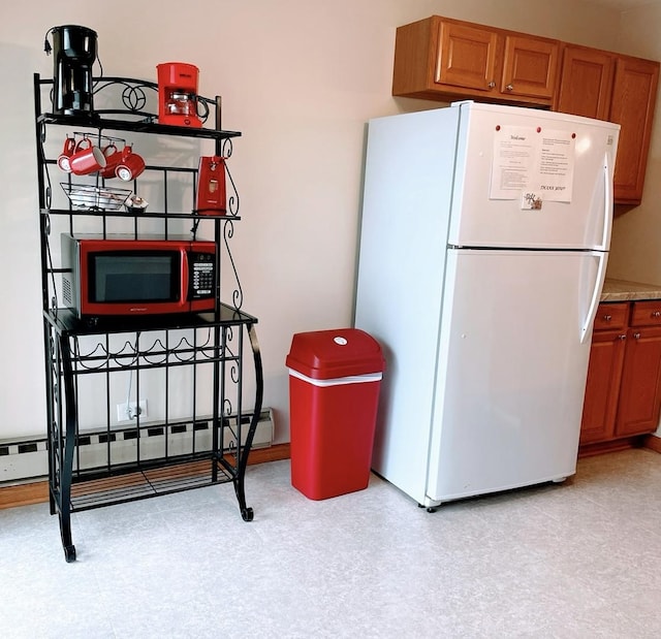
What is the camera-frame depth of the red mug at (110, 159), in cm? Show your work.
Edge pixels: (112, 144), (110, 178)
True size across the view: about 12.4 cm
Size in pixels = sqrt((112 - 110)^2 + (178 - 144)^2) = 34 px
Focal length: about 660 px
Depth = focal length * true size / size in pixels = 660 * 12.4 / 34 = 240.7 cm
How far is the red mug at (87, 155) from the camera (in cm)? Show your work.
Edge pixels: (87, 139), (87, 175)
True size across the view: about 12.3 cm
Size in pixels = 175 - 139 = 36 px
Depth = focal length * true size / size in pixels = 660 * 12.3 / 36 = 225.5 cm
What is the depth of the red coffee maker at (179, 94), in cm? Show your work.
Edge pixels: (178, 62), (180, 126)
True size across the view: about 23.5 cm
Size in pixels = sqrt((180 - 178)^2 + (126 - 62)^2) = 64 px
Depth = focal length * true size / size in pixels = 660 * 23.5 / 64 = 242.3 cm
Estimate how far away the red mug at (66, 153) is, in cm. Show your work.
Edge pixels: (68, 137), (63, 171)
True size across the view: about 12.3 cm
Size in pixels = sqrt((68 - 63)^2 + (171 - 137)^2) = 34 px
Depth = focal length * true size / size in pixels = 660 * 12.3 / 34 = 238.8 cm
